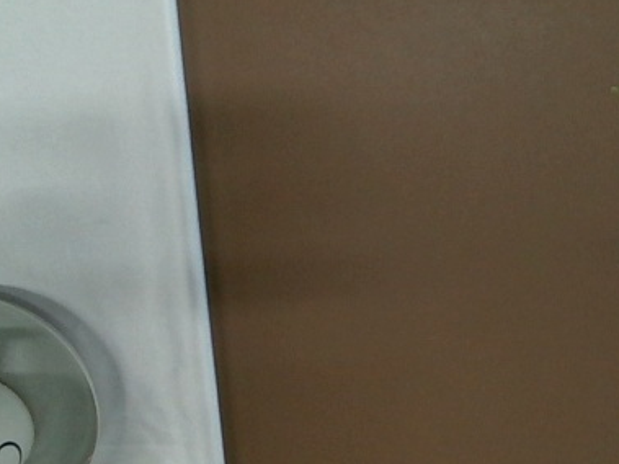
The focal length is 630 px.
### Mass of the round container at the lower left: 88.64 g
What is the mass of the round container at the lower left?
The round container has a mass of 88.64 g.

### What depth would a depth sensor at the camera report for pixel (31, 402) in m?
0.47 m

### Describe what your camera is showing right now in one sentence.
A white cloth-like sheet covers the left side of a plain brown surface, and a round pale container with a white object inside is partly visible at the lower left.

### What's the spatial distance between pixel (549, 195) and the point seen at (53, 374) in m?
0.38 m

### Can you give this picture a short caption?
Round container beside a bare brown surface

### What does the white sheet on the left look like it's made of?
Fabric, by the look of it

